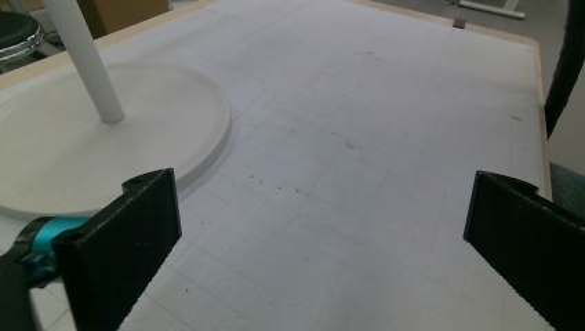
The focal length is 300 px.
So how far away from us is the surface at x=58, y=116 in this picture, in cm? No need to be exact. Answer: 27 centimetres
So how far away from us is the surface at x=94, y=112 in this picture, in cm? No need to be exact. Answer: 28 centimetres
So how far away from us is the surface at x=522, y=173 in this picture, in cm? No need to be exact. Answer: 27 centimetres
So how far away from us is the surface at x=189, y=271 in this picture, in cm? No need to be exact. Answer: 19 centimetres
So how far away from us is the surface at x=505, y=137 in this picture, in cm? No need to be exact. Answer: 31 centimetres
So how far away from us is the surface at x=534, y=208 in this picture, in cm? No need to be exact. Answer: 6 centimetres
